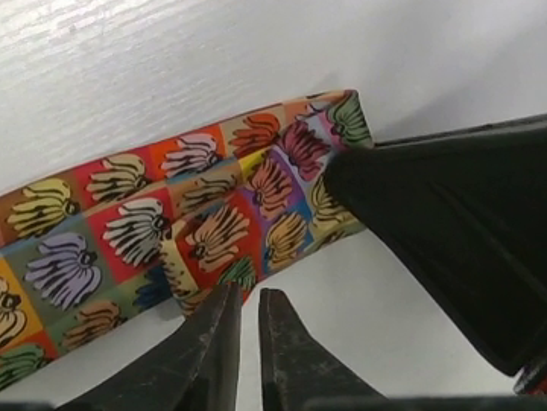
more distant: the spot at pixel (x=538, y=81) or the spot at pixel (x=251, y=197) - The spot at pixel (x=538, y=81)
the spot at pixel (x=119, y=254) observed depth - 166 millimeters
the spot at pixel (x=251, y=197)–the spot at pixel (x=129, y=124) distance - 39 millimeters
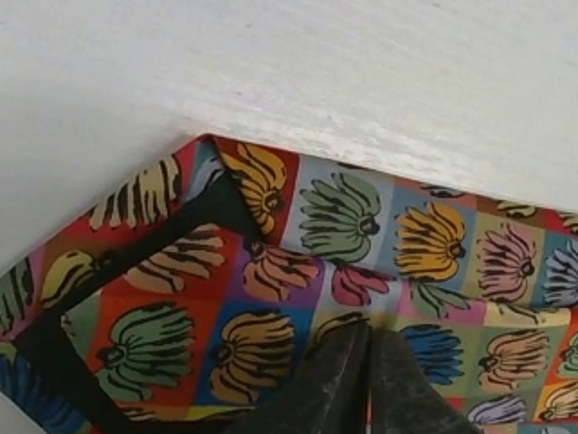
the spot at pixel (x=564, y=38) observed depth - 167 millimeters
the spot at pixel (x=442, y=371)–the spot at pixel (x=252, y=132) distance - 66 millimeters
